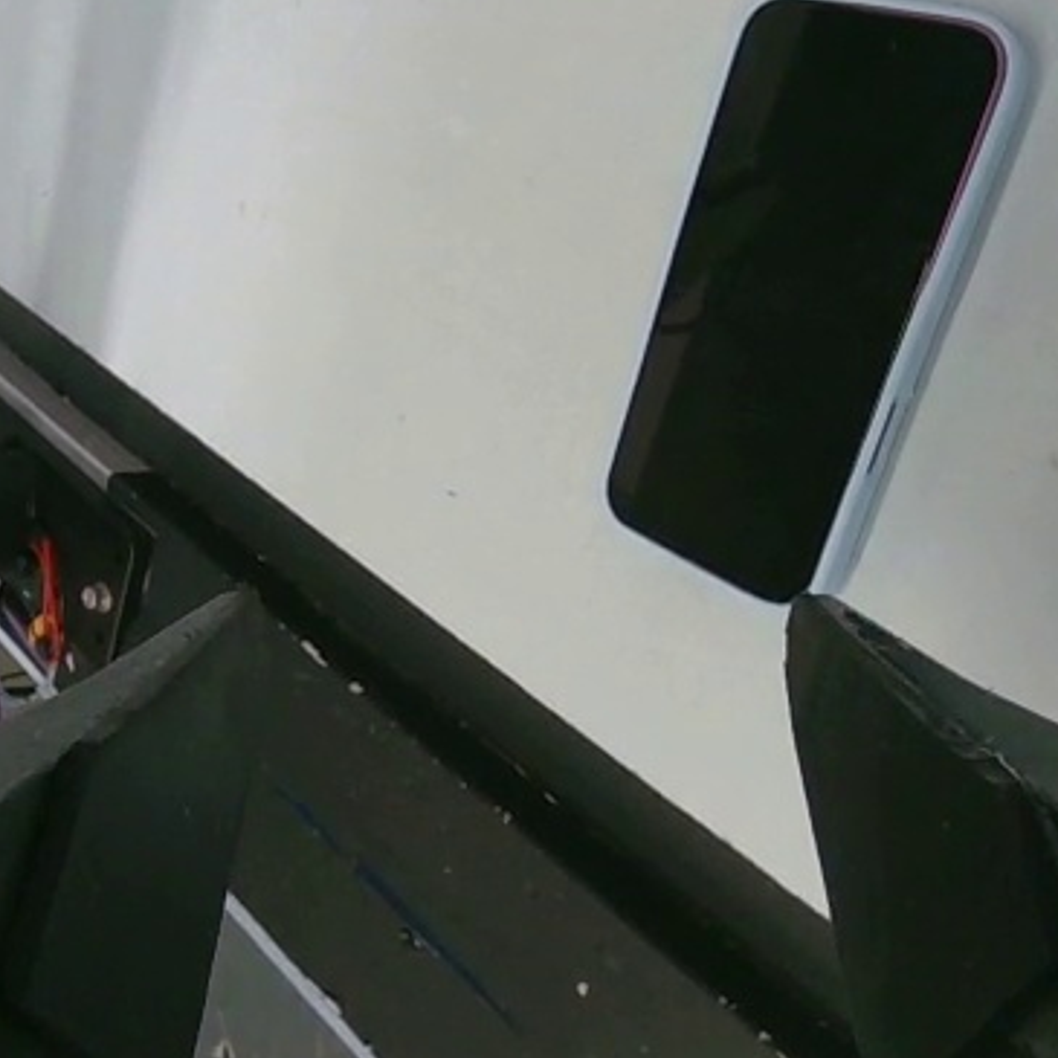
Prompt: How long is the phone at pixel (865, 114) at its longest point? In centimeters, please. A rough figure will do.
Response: 15cm

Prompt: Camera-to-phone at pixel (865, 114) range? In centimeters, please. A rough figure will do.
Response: 27cm

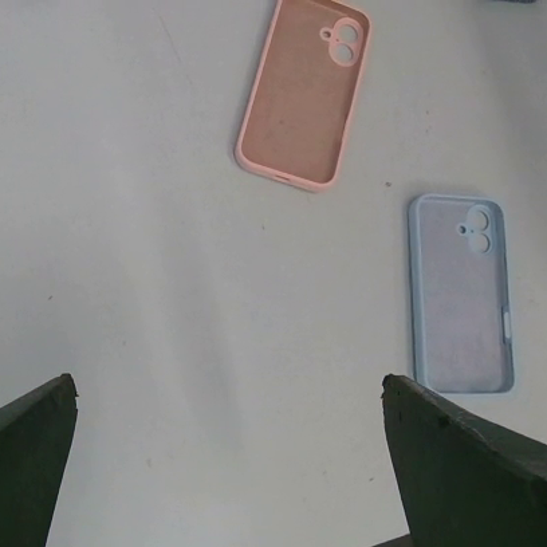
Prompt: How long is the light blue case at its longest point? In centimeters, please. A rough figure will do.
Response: 15cm

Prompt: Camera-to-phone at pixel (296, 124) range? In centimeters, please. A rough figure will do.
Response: 38cm

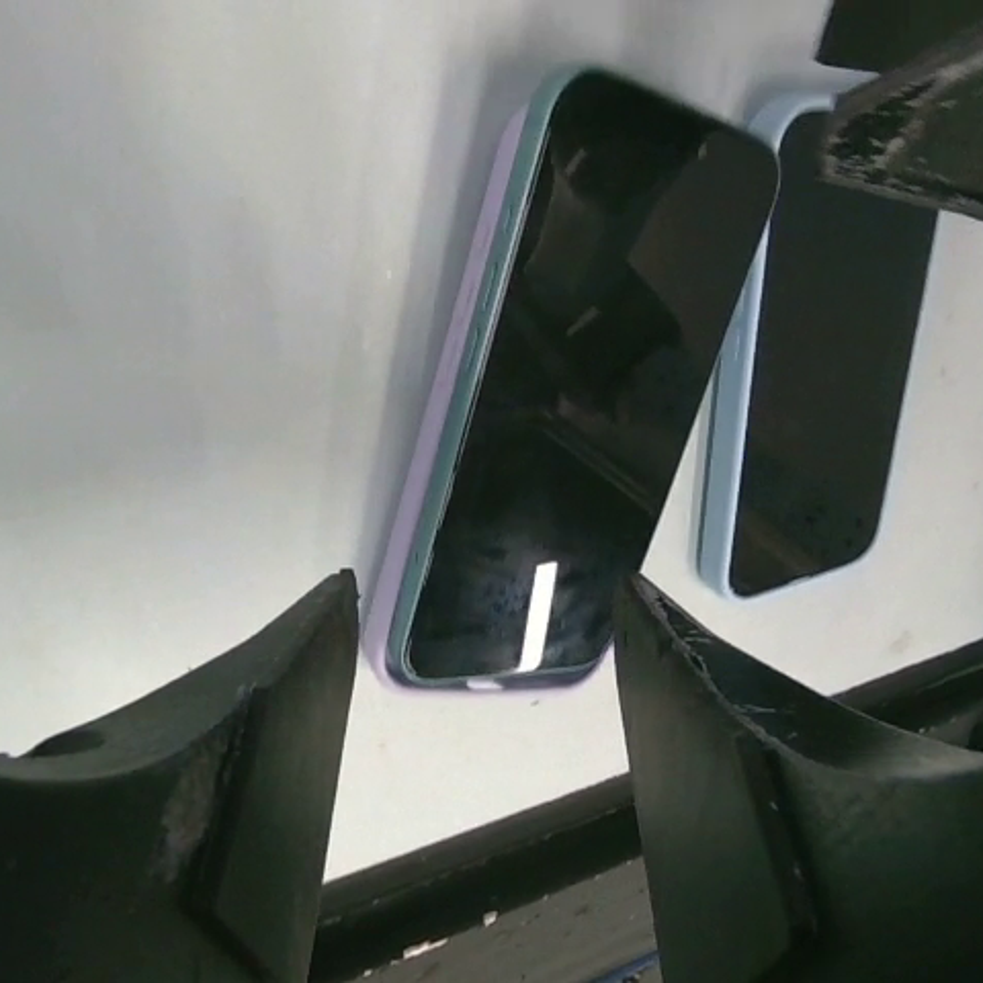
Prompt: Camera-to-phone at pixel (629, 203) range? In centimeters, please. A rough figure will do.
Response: 18cm

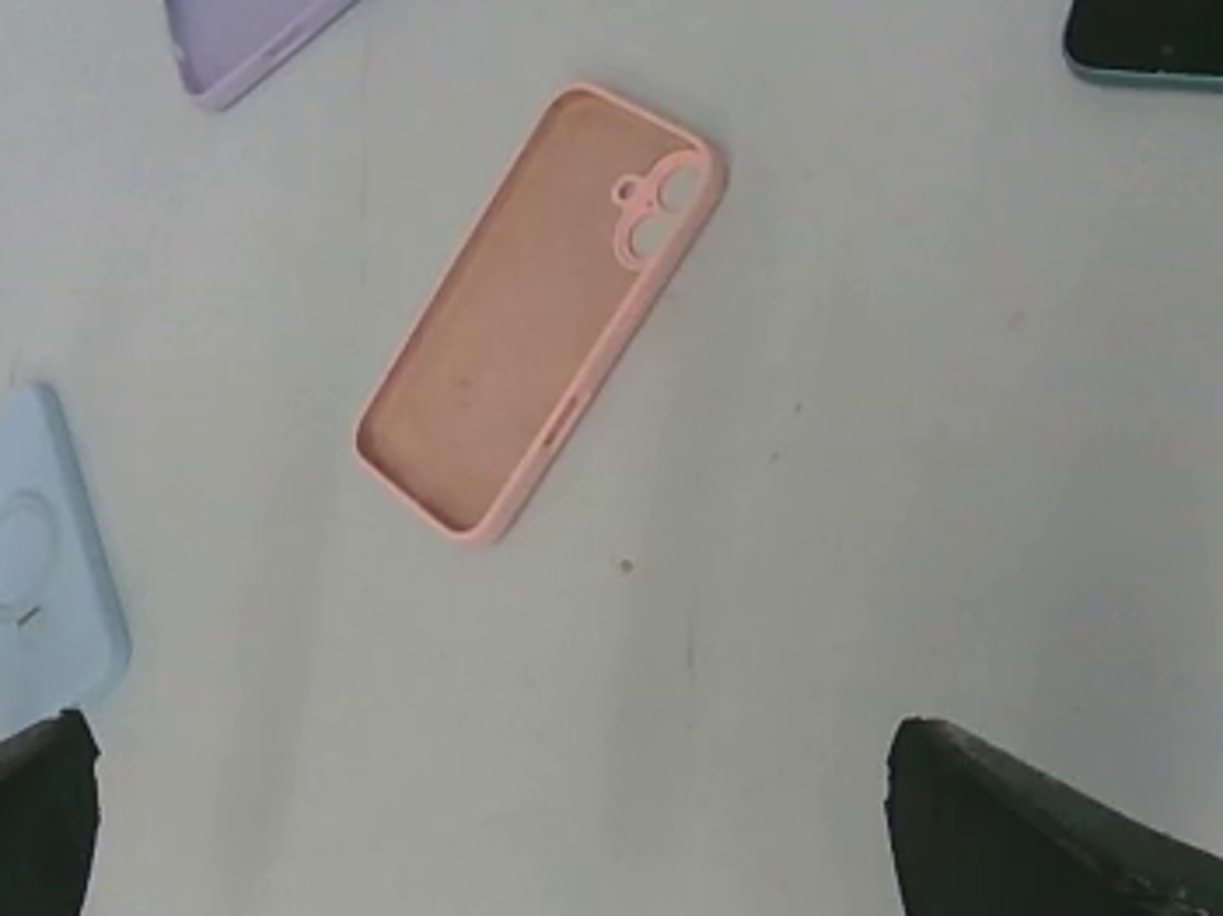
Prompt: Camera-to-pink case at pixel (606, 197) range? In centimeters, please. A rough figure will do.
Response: 45cm

